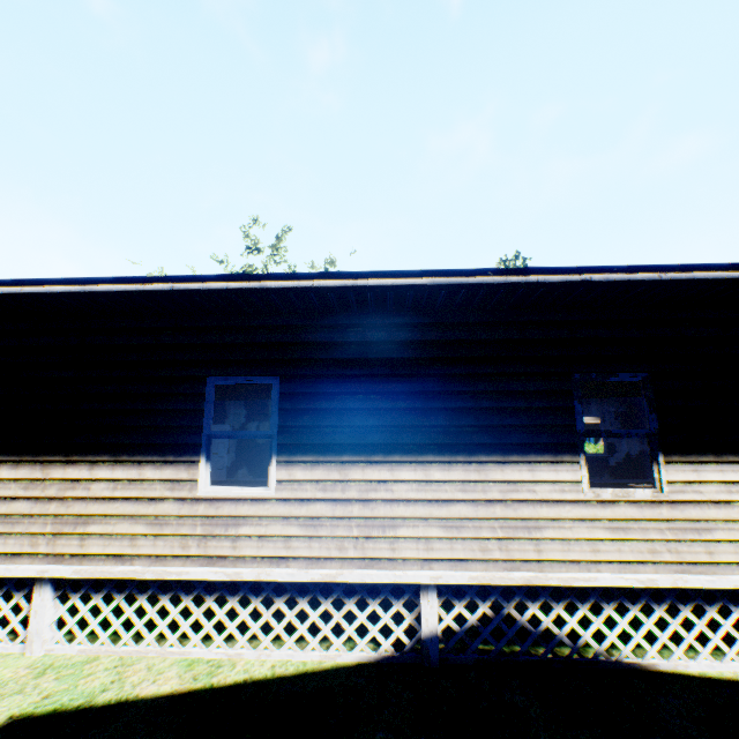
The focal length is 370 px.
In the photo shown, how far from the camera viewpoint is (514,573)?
4.54 metres

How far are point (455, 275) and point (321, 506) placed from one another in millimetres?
3316

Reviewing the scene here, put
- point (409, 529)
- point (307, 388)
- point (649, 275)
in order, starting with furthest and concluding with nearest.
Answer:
point (307, 388), point (409, 529), point (649, 275)

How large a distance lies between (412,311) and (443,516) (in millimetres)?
2781

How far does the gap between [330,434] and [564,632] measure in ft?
12.3

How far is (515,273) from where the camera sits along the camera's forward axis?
3.94 m

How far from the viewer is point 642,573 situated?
4.52m

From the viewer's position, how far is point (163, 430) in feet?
16.8

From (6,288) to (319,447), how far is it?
13.4ft

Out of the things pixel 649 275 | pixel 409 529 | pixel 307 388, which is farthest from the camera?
pixel 307 388

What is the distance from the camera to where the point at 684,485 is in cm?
467

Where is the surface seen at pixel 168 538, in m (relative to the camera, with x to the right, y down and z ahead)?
(-2.65, 2.22, 4.85)

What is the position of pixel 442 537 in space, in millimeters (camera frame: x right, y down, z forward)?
(932, 2135, 4695)

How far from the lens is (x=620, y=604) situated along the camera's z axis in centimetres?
607

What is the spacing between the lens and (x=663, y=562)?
4.52 meters

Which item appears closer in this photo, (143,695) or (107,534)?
(143,695)

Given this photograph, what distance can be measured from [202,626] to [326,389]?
394 centimetres

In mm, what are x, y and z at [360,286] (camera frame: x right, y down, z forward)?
(-96, -913, 4086)

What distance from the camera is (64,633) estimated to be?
4.78 m

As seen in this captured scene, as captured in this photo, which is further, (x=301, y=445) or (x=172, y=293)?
(x=301, y=445)

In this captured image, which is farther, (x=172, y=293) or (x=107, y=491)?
(x=107, y=491)

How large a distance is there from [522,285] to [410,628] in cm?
495

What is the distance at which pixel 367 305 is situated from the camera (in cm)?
504
